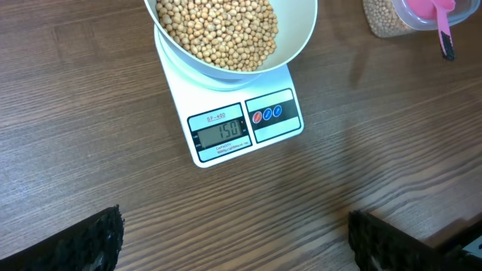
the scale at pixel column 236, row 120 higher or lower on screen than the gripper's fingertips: higher
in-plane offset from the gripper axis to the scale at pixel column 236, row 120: left by 6mm and down by 42mm
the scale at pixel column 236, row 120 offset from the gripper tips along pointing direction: 204mm
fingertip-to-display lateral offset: left by 20mm
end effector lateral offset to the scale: left by 6mm
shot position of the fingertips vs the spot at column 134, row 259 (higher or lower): higher
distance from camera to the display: 292mm
